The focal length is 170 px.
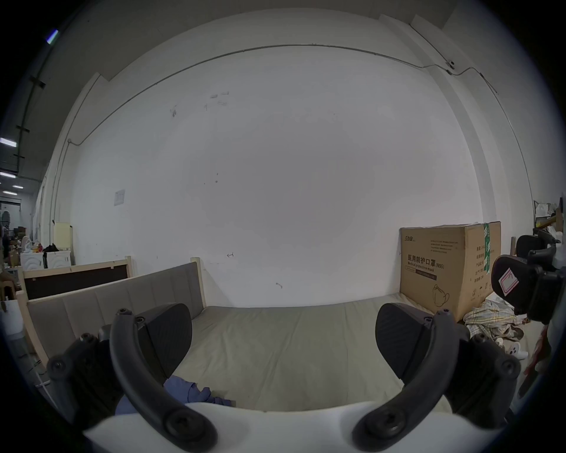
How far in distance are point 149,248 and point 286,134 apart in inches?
59.53

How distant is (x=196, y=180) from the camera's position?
3.844ft

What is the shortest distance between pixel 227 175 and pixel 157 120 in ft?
4.009

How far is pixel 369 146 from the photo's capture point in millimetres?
1096

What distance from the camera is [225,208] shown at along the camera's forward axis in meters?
1.150

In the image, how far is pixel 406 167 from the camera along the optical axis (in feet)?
3.500

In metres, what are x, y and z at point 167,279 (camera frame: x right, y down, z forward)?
(-0.644, 0.291, 0.766)

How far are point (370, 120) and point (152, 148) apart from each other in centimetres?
204.8

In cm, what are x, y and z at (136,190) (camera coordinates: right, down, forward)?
(-144.7, -36.6, 122.0)

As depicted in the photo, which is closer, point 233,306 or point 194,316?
point 194,316

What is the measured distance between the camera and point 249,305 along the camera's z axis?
1.116 m

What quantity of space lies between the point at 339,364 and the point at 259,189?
1096mm

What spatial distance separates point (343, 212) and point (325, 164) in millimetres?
363

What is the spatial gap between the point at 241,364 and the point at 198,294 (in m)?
0.697

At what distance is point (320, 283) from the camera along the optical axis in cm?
109.3

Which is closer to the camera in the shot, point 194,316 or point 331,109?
point 194,316

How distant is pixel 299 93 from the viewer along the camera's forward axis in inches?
44.89

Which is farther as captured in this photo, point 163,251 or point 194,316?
point 163,251

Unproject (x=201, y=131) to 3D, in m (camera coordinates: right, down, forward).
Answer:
(-0.700, -0.824, 1.184)

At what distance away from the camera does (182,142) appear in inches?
47.00

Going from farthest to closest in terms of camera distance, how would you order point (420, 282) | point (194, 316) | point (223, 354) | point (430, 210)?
point (430, 210), point (194, 316), point (420, 282), point (223, 354)

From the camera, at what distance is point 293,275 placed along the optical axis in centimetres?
110.7

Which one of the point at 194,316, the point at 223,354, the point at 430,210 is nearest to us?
the point at 223,354
